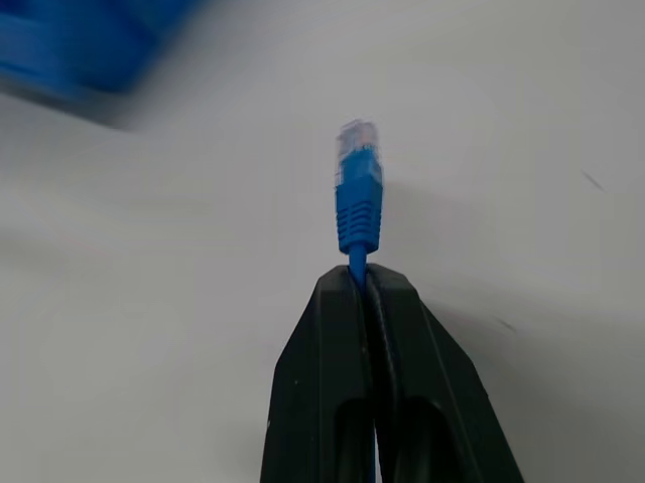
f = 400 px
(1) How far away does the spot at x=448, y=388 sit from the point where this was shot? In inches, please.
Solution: roughly 2.3 inches
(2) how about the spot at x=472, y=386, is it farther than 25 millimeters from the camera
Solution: yes
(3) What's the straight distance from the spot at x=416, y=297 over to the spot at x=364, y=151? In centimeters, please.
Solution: roughly 4.5 centimeters
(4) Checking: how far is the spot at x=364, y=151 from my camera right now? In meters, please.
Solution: roughly 0.104 meters
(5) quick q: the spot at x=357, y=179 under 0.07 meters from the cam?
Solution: no
